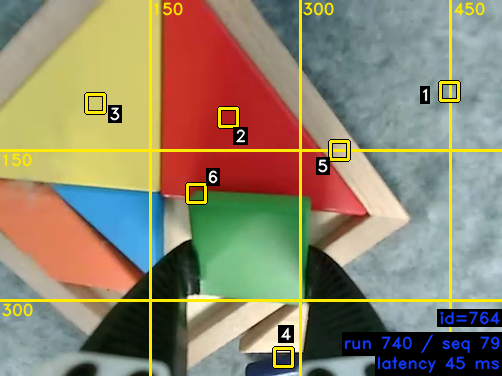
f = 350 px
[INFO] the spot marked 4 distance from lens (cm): 14.7
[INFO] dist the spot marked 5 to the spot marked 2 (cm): 3.6
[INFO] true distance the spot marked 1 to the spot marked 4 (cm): 11.8
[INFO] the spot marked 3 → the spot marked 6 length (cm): 4.0
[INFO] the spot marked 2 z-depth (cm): 10.7
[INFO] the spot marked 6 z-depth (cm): 11.1
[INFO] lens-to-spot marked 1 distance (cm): 11.4
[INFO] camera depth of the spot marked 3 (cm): 10.5
